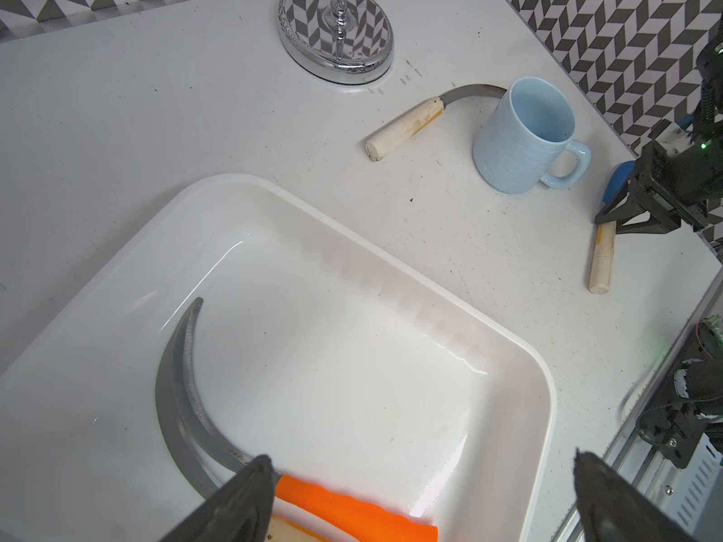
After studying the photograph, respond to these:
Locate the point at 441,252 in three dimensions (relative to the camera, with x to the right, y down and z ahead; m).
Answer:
(0.098, -0.020, 0.349)

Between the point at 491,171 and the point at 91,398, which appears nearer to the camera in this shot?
the point at 91,398

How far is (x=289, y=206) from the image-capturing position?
10.87 inches

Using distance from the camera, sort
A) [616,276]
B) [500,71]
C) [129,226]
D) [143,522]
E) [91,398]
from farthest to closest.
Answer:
[500,71] → [616,276] → [129,226] → [91,398] → [143,522]

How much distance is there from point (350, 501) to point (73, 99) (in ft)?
1.439

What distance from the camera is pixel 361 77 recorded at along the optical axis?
1.325 ft

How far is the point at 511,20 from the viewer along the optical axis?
0.499 meters

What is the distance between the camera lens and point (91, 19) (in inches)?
15.03

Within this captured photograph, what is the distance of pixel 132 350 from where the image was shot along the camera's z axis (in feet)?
0.927

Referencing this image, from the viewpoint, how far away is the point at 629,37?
1.460ft

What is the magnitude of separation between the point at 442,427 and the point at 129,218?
0.348m

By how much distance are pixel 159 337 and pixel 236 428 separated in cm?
9.9

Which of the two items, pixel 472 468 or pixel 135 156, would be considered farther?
pixel 135 156

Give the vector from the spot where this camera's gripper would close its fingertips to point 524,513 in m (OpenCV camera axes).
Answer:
(0.110, 0.119, 0.116)

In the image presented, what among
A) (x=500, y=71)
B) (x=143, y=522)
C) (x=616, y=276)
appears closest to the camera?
(x=143, y=522)

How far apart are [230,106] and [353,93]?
143 millimetres

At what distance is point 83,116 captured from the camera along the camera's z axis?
0.344 meters

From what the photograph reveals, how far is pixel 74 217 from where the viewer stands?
1.023 feet

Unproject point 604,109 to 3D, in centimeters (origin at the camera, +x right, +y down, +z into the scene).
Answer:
(44.6, -28.0, 50.9)

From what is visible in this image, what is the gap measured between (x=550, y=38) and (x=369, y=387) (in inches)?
25.74

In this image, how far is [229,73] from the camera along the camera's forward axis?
38.3 cm

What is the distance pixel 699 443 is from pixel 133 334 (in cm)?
63.4

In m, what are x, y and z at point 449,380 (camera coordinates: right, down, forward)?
(0.094, 0.107, 0.302)

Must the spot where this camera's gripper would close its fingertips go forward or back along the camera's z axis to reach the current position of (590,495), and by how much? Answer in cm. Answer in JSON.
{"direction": "back", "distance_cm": 2.5}

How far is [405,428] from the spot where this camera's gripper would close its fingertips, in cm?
21.2

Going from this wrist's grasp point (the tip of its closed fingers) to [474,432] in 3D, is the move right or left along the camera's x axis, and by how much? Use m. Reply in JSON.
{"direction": "right", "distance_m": 0.101}

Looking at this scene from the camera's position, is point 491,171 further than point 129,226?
Yes
